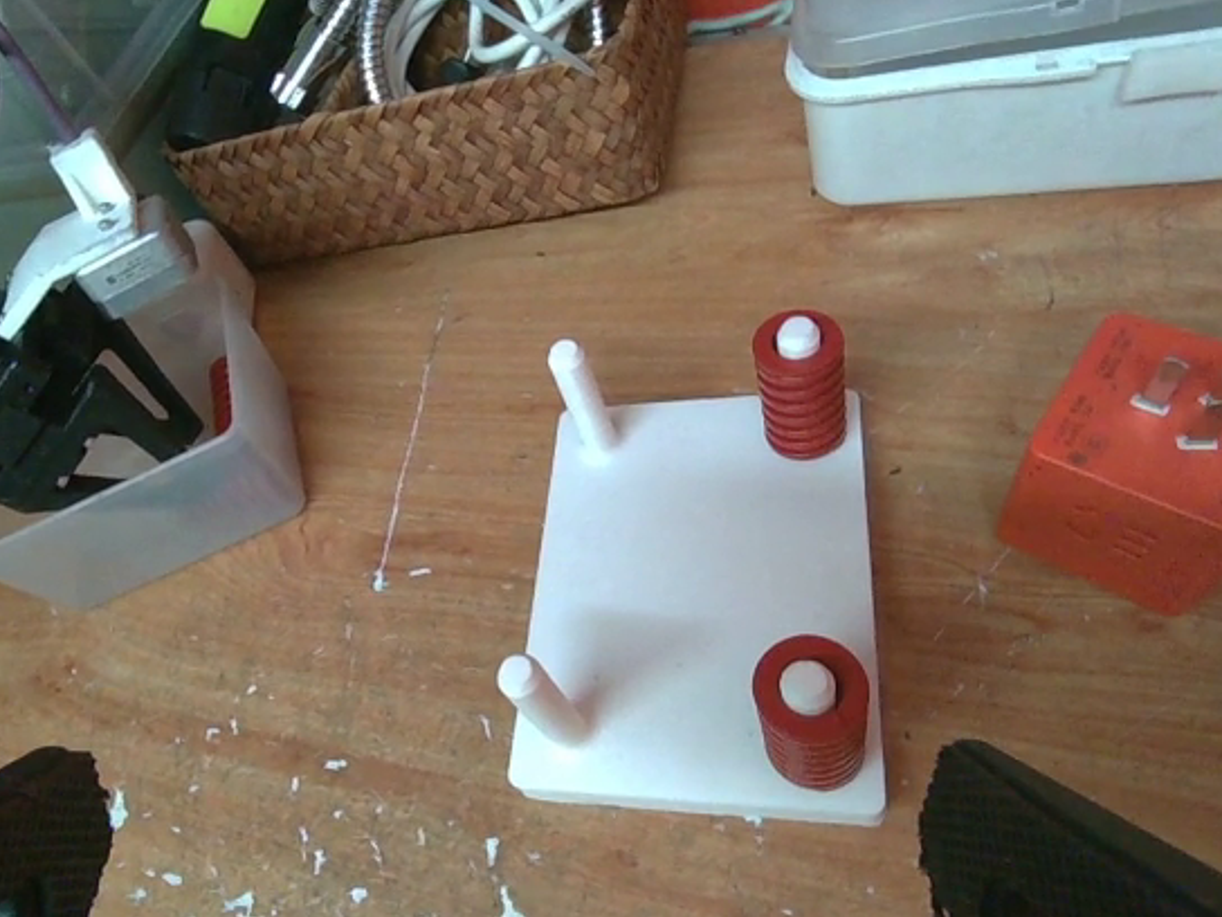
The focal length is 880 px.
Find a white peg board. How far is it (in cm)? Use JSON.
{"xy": [715, 603], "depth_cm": 30.9}
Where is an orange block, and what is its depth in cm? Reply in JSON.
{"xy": [1131, 468], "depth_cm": 24.2}
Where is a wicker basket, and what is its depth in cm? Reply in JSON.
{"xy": [468, 153], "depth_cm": 42.7}
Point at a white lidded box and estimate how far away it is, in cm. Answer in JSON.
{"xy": [1018, 64], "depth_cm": 32.2}
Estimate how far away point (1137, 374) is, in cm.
25.5
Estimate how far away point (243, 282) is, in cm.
50.1
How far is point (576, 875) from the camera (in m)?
0.29
